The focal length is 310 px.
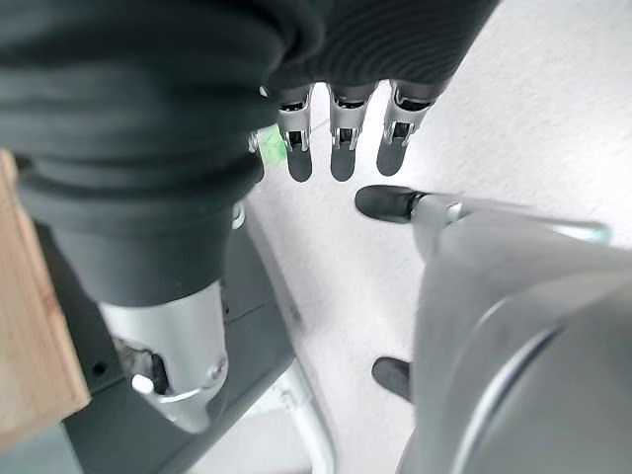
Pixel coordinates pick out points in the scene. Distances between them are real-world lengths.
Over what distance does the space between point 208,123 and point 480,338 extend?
157mm

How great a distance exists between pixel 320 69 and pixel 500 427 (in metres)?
0.142

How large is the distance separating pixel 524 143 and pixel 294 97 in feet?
1.593

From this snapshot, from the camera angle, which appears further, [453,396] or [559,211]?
[559,211]

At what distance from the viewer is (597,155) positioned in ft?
1.438

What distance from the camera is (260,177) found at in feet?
0.221

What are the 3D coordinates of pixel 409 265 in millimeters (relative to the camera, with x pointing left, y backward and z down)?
(-188, -542, 21)

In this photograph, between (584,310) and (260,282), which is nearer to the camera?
(584,310)

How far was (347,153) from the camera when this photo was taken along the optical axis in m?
0.183

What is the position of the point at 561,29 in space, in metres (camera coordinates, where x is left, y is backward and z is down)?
(-0.373, -0.441, -0.321)

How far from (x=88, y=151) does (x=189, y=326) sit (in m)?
0.040

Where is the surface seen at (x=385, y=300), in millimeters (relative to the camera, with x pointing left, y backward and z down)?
(-151, -559, 86)

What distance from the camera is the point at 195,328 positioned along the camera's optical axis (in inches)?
2.80

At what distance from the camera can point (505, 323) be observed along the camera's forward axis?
145 millimetres

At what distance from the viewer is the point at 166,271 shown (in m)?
0.061

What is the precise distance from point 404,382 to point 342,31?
53.5cm

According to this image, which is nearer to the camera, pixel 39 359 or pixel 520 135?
pixel 39 359

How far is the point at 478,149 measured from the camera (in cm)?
49.4

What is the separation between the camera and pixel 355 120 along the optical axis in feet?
0.525

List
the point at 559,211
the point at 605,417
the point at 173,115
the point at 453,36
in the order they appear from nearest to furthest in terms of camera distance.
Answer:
the point at 173,115 < the point at 453,36 < the point at 605,417 < the point at 559,211

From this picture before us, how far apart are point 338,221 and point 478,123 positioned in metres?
0.269

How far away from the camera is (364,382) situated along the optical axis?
583 millimetres

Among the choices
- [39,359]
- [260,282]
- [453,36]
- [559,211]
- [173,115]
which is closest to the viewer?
[173,115]
